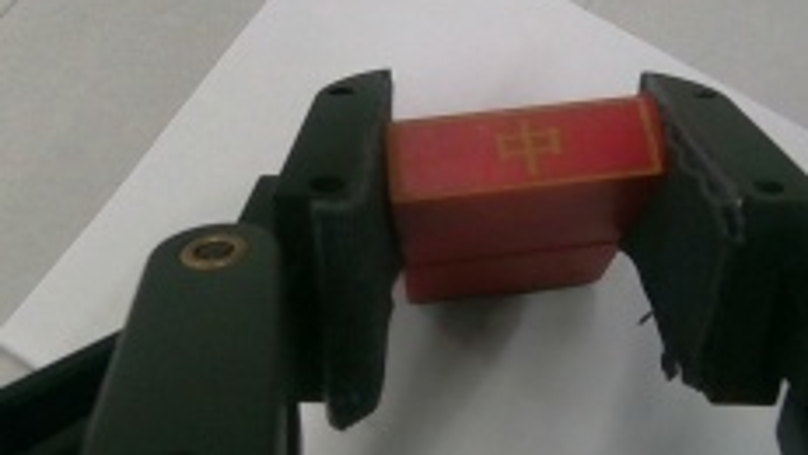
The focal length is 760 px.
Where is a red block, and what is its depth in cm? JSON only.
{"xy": [519, 183], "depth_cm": 9.3}
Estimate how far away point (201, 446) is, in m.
0.06
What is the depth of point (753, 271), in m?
0.08
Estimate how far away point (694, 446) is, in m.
0.12
